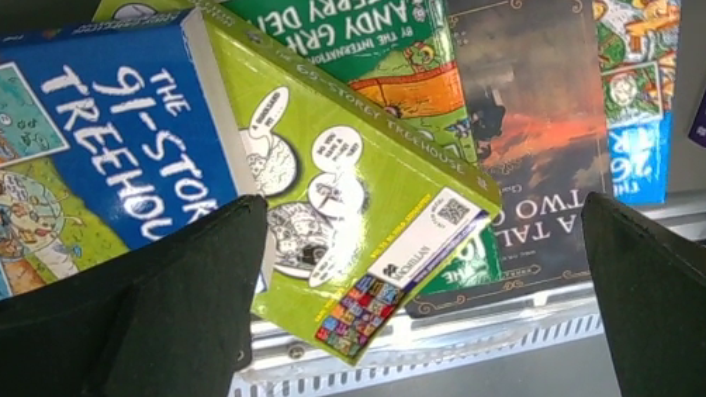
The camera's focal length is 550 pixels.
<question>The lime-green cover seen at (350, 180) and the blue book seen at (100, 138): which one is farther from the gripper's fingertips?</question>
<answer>blue book</answer>
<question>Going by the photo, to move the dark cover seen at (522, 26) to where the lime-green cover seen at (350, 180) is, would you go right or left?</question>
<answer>left</answer>
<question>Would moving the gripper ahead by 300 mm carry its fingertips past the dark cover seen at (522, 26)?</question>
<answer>yes</answer>
